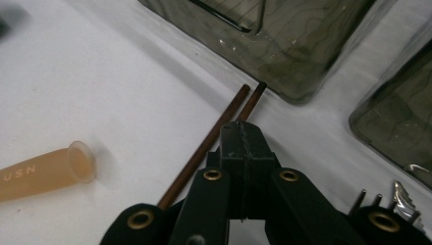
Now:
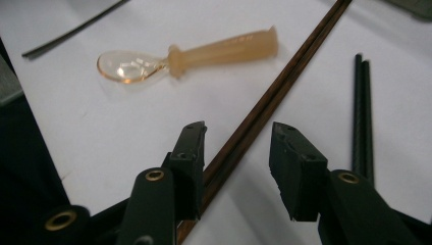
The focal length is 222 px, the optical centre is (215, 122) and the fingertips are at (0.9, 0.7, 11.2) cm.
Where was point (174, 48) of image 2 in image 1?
out of view
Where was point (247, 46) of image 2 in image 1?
[31, 180]
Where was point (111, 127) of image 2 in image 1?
out of view
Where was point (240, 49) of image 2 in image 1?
[26, 185]
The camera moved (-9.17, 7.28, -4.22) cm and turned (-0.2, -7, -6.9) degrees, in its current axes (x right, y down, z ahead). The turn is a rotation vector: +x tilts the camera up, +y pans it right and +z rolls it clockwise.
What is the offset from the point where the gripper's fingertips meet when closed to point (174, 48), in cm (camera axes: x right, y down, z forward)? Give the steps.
In image 1: out of view, so can't triangulate
Depth by eye ≈ 16.4 cm
Right of the camera = (x - centre x) × depth / focal length = (174 - 215) × 16.4 / 222 = -3.0 cm
Down from the camera = (y - centre y) × depth / focal length = (48 - 122) × 16.4 / 222 = -5.5 cm
From the fingertips = (right, down, depth) - fingertips = (-3.0, -5.5, 16.4) - (0.9, 0.7, 11.2) = (-3.9, -6.2, 5.2) cm
If I closed now, would that point be between the fingertips? no
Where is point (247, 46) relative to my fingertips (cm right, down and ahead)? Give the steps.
In image 1: (31, 180)
Lens distortion: small
With the camera's turn undone = (31, 180) rotated by (0.2, 7, 6.9) degrees = (68, 155)
Shift in x = 68 - 247 = -179 px
Pixels from centre = 68 - 215 = -147 px
Depth = (focal length × move right - pixels from centre × move ahead) / shift = (222 × (-9.17) - (-147) × (-4.22)) / (-179) = (-2035.74 - 620.34) / (-179) = -2656.08 / (-179) = 14.8 cm
Right of the camera = (x - centre x) × depth / focal length = (247 - 215) × 14.8 / 222 = 2.1 cm
Down from the camera = (y - centre y) × depth / focal length = (46 - 122) × 14.8 / 222 = -5.1 cm
From the fingertips = (right, down, depth) - fingertips = (2.1, -5.1, 14.8) - (0.9, 0.7, 11.2) = (1.2, -5.8, 3.6) cm
If I closed now, would that point be between the fingertips? no
